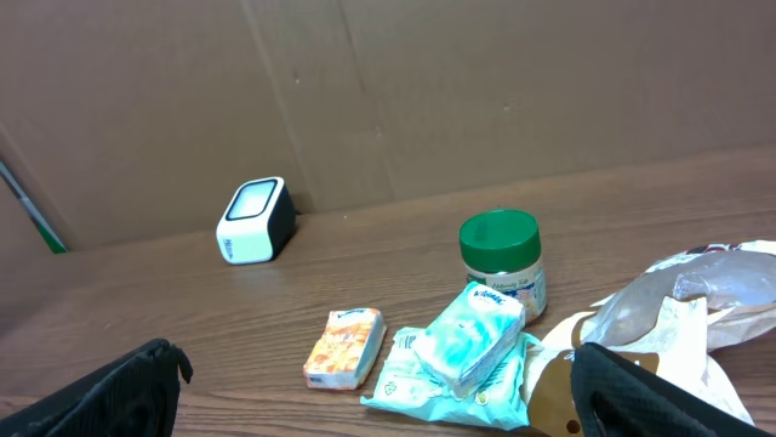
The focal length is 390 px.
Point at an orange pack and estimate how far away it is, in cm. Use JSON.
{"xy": [346, 350], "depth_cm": 33.2}
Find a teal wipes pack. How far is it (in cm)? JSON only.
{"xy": [414, 395], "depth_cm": 28.0}
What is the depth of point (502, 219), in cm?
34.4
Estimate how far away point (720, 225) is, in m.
0.389
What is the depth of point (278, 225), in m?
0.590
